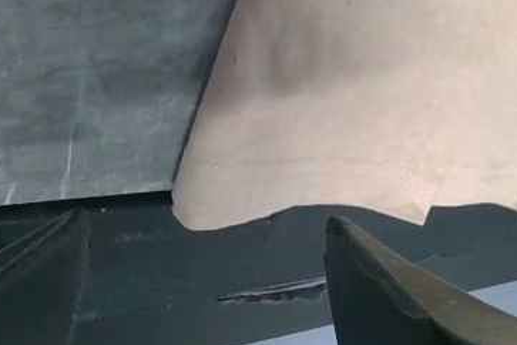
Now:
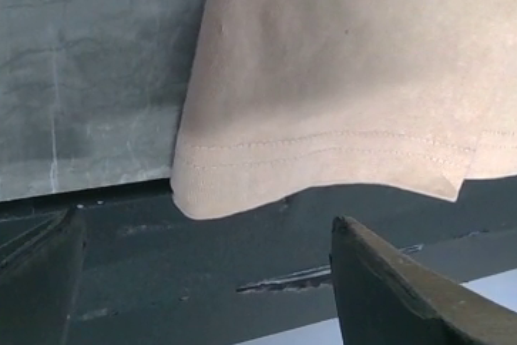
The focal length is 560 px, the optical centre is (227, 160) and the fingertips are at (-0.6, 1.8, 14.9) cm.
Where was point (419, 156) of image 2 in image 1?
[393, 182]
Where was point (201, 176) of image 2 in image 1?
[202, 190]
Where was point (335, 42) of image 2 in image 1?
[330, 77]
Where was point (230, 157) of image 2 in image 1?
[229, 174]
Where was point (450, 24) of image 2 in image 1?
[429, 68]
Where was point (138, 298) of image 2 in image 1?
[126, 304]
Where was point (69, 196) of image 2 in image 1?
[75, 202]
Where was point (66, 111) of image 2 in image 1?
[85, 124]
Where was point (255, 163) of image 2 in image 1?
[251, 180]
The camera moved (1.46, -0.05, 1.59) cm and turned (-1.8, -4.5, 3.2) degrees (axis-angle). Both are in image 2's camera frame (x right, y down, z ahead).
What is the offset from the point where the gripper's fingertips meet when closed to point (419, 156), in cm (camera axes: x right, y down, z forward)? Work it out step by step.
Same point in image 1: (393, 182)
Lens distortion: small
With the camera's turn undone = (393, 182) rotated by (1.8, 4.5, -3.2) degrees = (442, 154)
Disparity in x = 442 - 419 = 23 px
Pixels from centre = 442 - 227 = 215 px
Depth = (focal length * move right - pixels from centre * move ahead) / disparity = (560 * 1.46 - 215 * 1.59) / 23 = (817.6 - 341.85) / 23 = 475.75 / 23 = 20.7 cm
Right of the camera = (x - centre x) * depth / focal length = (419 - 227) * 20.7 / 560 = 7.1 cm
Down from the camera = (y - centre y) * depth / focal length = (156 - 160) * 20.7 / 560 = -0.1 cm
From the fingertips = (right, down, depth) - fingertips = (7.1, -0.1, 20.7) - (-0.6, 1.8, 14.9) = (7.7, -1.9, 5.8) cm
Would the fingertips close on that exact spot? no
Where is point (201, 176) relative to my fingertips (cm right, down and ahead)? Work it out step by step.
Same point in image 1: (202, 190)
Lens distortion: small
With the camera's turn undone = (202, 190) rotated by (1.8, 4.5, -3.2) degrees = (247, 172)
Disparity in x = 247 - 201 = 46 px
Pixels from centre = 247 - 227 = 20 px
Depth = (focal length * move right - pixels from centre * move ahead) / disparity = (560 * 1.46 - 20 * 1.59) / 46 = (817.6 - 31.8) / 46 = 785.8 / 46 = 17.1 cm
Right of the camera = (x - centre x) * depth / focal length = (201 - 227) * 17.1 / 560 = -0.8 cm
Down from the camera = (y - centre y) * depth / focal length = (176 - 160) * 17.1 / 560 = 0.5 cm
From the fingertips = (right, down, depth) - fingertips = (-0.8, 0.5, 17.1) - (-0.6, 1.8, 14.9) = (-0.2, -1.3, 2.2) cm
Would the fingertips close on that exact spot? no
